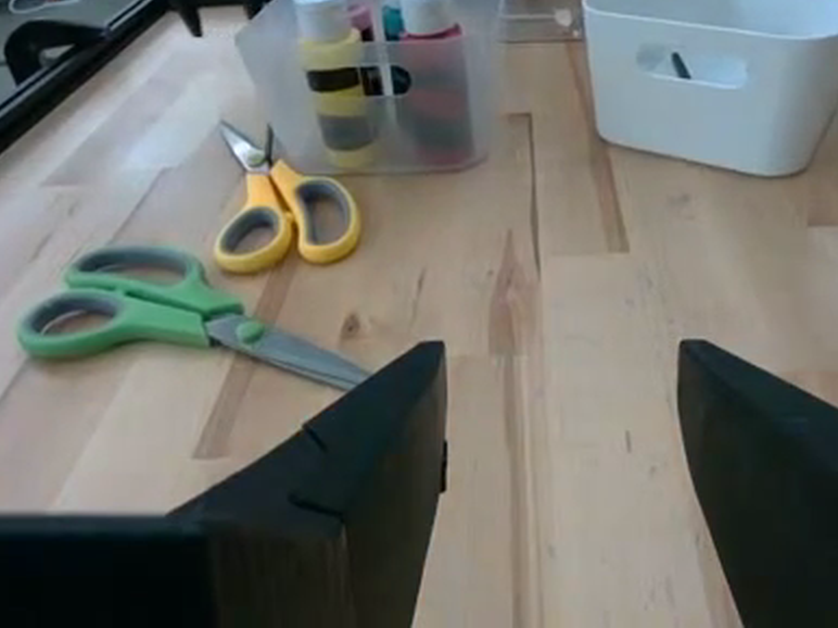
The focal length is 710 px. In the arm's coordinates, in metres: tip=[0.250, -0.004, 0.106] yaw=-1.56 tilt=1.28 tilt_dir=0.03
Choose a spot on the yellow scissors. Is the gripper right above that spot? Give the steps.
Yellow scissors: pixel (289, 196)
Where the gripper would land: below the picture
Gap right in the picture ≈ -0.135 m
Gap up in the picture ≈ 0.244 m
Picture right, in the arm's axes = (cos(yaw), sin(yaw)) = (cos(-1.56), sin(-1.56)) = (0.011, -1.000)
Picture up, in the arm's axes = (-sin(yaw), cos(yaw)) = (1.000, 0.011)
Move = gap right * picture right + gap up * picture up = -0.135 * (0.011, -1.000) + 0.244 * (1.000, 0.011) = (0.243, 0.138) m
Goal = tip + move = (0.250, -0.004) + (0.243, 0.138) = (0.493, 0.134) m
Length of the move = sqrt(0.243^2 + 0.138^2) = 0.279 m
Lined up (within 0.02 m)? 0.279 >= 0.02, so no
